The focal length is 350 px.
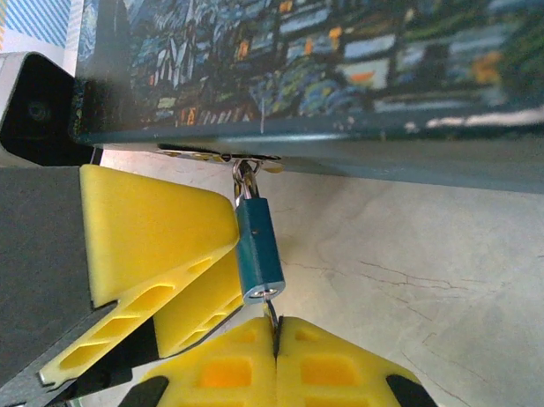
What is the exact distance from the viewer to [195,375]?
0.07 m

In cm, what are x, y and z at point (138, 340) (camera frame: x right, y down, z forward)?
(-5.2, 5.4, 13.4)

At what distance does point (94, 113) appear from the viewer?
0.11 meters

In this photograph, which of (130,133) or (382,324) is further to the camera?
(382,324)

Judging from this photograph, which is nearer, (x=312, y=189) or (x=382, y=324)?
(x=382, y=324)

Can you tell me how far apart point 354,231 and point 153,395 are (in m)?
0.09

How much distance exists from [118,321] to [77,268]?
0.02 meters

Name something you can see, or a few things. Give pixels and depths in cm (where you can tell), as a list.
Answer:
- padlock (257, 250): 9.1 cm
- key (272, 310)
- tin (345, 56)
- counter (415, 259): 10.8 cm
- hasp (223, 156)

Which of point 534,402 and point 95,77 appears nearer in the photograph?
point 534,402

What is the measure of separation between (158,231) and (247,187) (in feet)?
0.09

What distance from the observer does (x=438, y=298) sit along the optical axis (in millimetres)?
102

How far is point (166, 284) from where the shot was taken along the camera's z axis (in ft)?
0.28

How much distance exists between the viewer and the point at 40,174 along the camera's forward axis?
7.8 centimetres

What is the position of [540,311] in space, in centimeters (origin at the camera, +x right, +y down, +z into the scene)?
(6.6, 2.7, 8.4)

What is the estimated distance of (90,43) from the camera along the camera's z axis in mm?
124

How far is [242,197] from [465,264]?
0.215 feet

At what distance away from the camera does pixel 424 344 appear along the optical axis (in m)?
0.10

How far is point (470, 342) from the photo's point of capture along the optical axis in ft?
0.31
